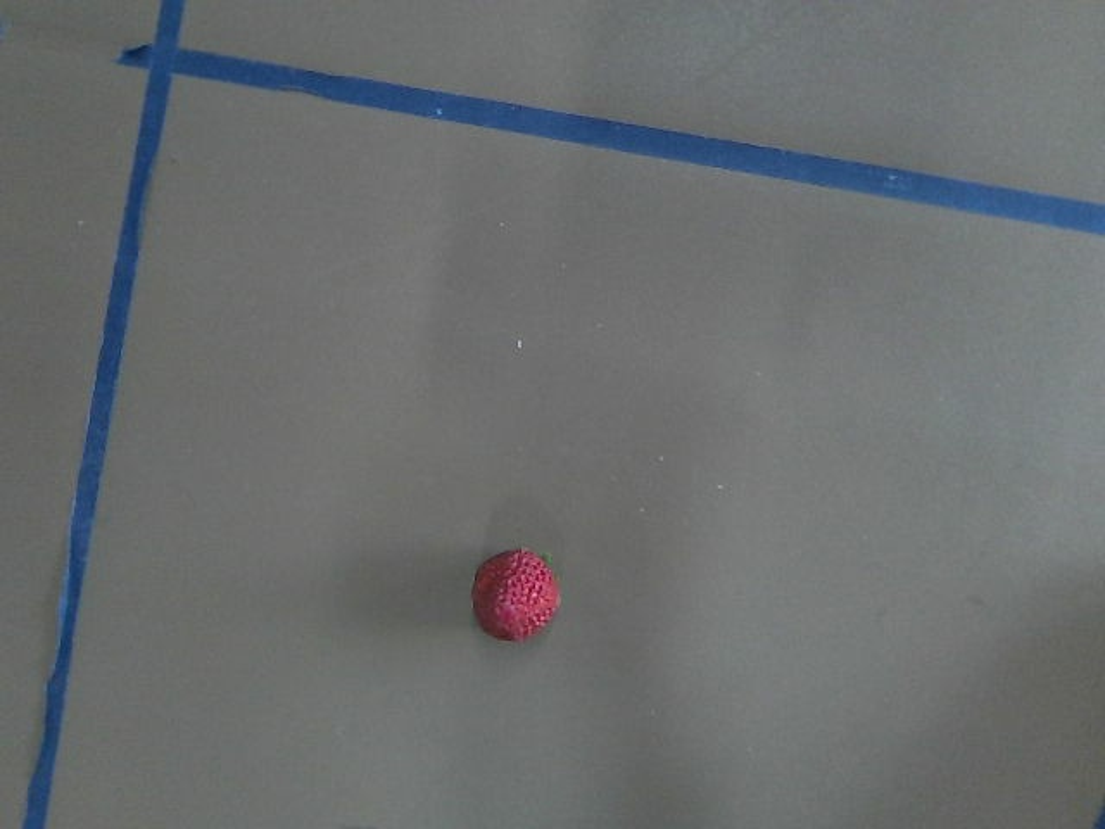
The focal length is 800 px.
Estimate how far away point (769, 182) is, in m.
0.28
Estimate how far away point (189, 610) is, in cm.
31.4
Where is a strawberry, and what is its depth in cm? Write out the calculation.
Pixel: (515, 591)
Endpoints: (475, 614), (553, 575)
Span in the image = √((553 − 475)² + (614 − 575)²) = 87 px
Actual span ≈ 3.1 cm
Distance from the camera = focal length × actual span / span in the image = 800 × 3.1 / 87 = 28.5 cm
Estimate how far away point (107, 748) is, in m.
0.32
